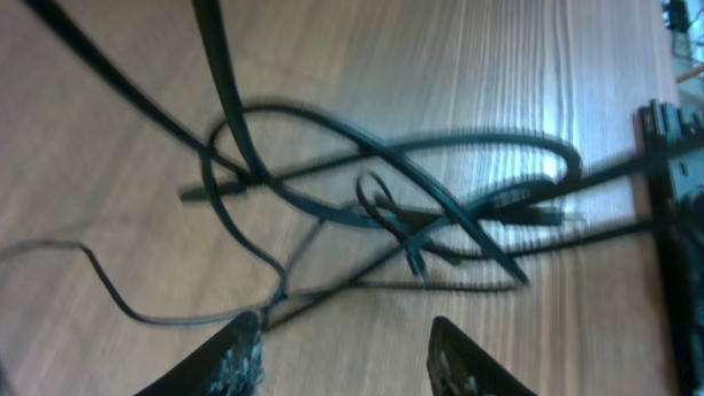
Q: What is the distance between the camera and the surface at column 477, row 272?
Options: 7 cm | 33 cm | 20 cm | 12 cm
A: 33 cm
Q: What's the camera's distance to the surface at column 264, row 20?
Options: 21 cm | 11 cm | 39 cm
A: 39 cm
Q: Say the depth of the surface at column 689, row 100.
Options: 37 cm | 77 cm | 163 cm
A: 163 cm
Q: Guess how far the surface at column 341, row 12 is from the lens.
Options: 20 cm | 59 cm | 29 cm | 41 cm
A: 41 cm
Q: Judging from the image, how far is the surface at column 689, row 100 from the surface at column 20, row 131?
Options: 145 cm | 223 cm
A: 223 cm
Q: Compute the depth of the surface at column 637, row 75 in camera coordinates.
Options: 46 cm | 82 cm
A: 46 cm
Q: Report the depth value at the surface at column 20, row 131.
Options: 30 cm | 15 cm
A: 30 cm
